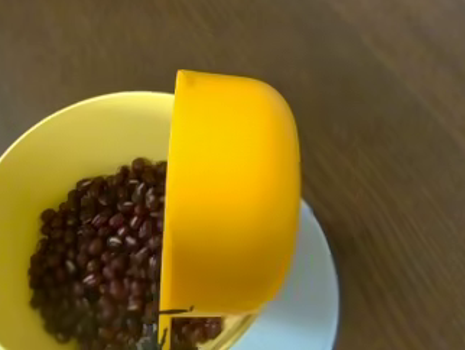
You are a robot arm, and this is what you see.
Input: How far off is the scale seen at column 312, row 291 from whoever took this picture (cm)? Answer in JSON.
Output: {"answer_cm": 20.1}
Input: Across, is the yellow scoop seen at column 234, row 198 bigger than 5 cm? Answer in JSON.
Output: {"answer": false}
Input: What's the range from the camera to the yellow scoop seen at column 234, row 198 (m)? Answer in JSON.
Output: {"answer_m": 0.112}
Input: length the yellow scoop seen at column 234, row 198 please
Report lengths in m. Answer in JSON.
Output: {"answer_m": 0.064}
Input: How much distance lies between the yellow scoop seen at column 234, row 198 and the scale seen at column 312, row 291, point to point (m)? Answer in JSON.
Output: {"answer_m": 0.108}
